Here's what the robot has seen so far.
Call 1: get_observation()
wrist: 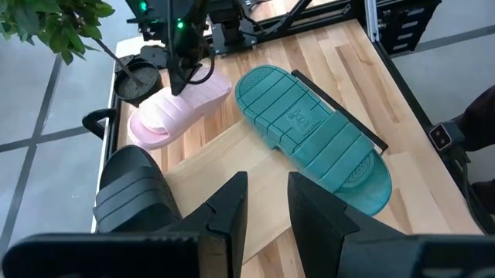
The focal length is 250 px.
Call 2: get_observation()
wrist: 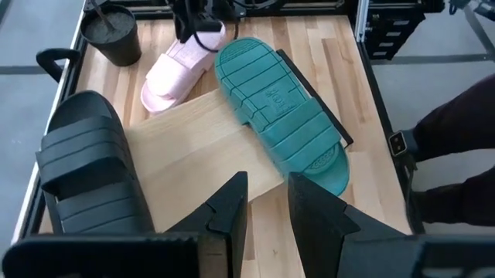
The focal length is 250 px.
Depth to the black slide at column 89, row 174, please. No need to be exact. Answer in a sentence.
Looking through the camera, the black slide at column 89, row 174 is about 1 foot away.
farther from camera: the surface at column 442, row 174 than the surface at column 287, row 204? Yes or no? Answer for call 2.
Yes
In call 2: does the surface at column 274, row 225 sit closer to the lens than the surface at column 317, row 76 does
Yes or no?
Yes
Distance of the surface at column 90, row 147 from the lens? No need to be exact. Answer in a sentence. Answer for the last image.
Measured from the camera, the surface at column 90, row 147 is 1 foot away.
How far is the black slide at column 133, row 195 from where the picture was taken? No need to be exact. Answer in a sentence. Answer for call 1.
The black slide at column 133, row 195 appears at a camera distance of 1 foot.
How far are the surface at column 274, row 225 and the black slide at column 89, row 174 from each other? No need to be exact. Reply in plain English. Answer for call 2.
Straight-line distance, the surface at column 274, row 225 to the black slide at column 89, row 174: 1 foot.
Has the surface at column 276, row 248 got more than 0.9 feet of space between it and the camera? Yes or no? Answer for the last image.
Yes
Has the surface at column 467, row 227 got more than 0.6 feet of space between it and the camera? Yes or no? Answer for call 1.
Yes
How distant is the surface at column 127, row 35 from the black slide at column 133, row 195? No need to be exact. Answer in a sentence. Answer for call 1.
The vector from the black slide at column 133, row 195 to the surface at column 127, row 35 has a length of 8 feet.
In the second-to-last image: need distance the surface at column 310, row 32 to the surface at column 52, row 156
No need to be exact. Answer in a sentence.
The estimated distance from the surface at column 52, row 156 to the surface at column 310, row 32 is 7 feet.
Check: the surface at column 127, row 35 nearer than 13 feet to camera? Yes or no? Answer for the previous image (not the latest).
Yes
